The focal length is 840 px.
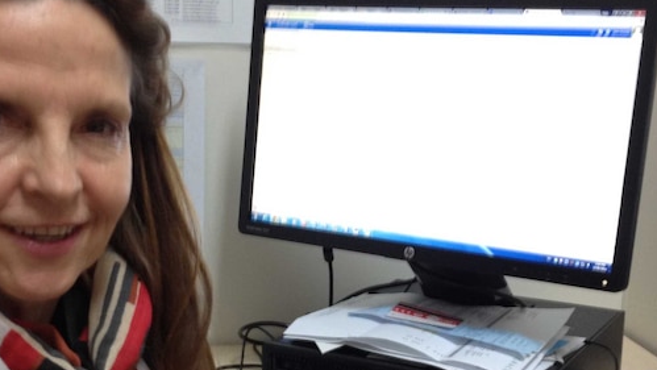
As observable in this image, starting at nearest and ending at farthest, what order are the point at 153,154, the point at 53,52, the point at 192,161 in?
the point at 53,52
the point at 153,154
the point at 192,161

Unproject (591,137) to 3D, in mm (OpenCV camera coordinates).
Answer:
(331, -60, 1058)

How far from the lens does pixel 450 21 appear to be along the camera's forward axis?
114 cm

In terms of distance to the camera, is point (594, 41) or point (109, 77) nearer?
point (109, 77)

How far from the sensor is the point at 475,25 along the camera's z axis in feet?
3.67

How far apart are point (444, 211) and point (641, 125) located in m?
0.29

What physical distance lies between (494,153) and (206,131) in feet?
1.68

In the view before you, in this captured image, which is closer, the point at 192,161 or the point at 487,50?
the point at 487,50

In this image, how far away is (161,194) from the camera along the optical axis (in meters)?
1.02

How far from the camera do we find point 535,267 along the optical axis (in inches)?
42.9

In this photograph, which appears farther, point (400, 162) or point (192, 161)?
point (192, 161)

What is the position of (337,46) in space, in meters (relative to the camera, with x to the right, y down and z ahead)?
(0.01, -0.20, 1.21)

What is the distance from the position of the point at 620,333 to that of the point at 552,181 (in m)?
0.34

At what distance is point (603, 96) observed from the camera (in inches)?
41.2

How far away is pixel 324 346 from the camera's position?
3.70 feet

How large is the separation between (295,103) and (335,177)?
0.13 metres

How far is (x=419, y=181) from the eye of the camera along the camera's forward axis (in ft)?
3.86

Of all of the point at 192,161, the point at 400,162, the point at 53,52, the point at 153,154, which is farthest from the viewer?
the point at 192,161

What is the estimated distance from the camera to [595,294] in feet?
4.92

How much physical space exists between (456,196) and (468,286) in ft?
0.49

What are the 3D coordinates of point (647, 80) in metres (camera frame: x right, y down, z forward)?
(0.38, -0.12, 1.01)

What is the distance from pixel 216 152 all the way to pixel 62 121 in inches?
24.2

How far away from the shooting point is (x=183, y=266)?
1042 millimetres
